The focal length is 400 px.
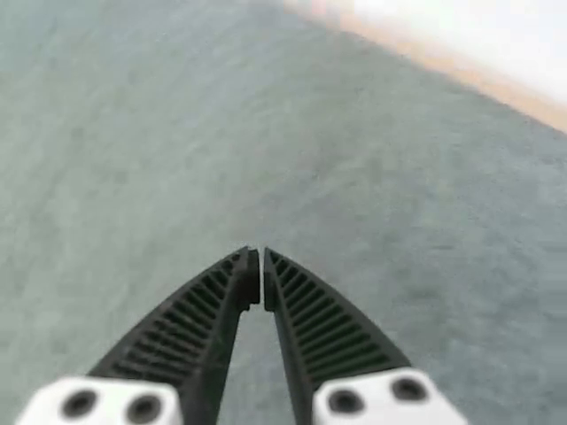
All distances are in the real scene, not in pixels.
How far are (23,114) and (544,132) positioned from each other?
0.302 meters

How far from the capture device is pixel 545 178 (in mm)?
210

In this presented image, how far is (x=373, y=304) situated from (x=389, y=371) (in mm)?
114

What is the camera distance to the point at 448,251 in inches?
7.85

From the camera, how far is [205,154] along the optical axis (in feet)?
0.748

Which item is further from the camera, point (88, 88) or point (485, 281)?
point (88, 88)

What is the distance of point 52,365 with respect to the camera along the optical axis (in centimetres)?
19.0

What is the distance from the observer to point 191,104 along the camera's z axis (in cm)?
24.2

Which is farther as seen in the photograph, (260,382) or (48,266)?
(48,266)

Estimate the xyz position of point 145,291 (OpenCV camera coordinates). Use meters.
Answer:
(-0.066, 0.042, 0.201)

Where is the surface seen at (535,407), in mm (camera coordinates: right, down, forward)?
(110, 86, 172)

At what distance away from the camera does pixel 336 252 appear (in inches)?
7.97

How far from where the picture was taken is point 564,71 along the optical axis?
0.234 metres

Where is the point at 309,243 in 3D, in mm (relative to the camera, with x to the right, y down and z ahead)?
(16, 18, 205)

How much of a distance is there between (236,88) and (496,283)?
0.579ft

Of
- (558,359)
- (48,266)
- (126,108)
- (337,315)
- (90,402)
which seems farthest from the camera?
(126,108)

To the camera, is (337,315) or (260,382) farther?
(260,382)

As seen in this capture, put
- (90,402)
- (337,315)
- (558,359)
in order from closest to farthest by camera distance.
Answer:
(90,402), (337,315), (558,359)

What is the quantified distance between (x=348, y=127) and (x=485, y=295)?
4.39 inches

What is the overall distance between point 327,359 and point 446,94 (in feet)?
0.644

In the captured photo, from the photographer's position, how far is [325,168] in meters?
0.220

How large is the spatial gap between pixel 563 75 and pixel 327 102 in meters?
0.138

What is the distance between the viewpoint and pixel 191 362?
0.085m
